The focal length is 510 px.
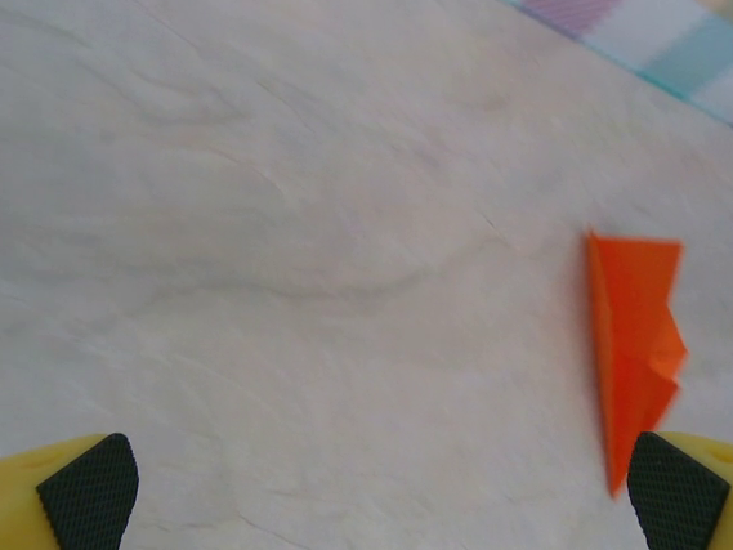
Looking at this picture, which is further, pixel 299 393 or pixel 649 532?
pixel 299 393

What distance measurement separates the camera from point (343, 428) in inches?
11.14

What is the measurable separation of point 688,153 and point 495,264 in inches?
13.38

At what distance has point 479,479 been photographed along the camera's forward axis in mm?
307

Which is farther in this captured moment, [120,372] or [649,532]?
[120,372]

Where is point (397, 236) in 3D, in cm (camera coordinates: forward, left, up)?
(34.2, -2.1, 2.6)

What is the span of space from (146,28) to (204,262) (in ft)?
0.518

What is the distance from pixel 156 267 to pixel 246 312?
53 millimetres

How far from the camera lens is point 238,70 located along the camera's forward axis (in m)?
0.333

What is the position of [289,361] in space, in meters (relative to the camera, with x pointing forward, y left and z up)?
(0.282, 0.043, -0.048)

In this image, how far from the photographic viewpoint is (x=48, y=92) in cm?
27.6

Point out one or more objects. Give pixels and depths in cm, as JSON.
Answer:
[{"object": "plane", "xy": [635, 344], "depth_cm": 37.0}]

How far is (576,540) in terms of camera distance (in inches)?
12.67

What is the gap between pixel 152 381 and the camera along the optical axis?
0.250m

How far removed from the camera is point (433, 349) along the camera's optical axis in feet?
1.063

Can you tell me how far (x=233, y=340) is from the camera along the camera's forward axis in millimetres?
274

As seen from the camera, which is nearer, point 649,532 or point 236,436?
point 649,532

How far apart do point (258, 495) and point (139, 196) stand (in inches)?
6.69
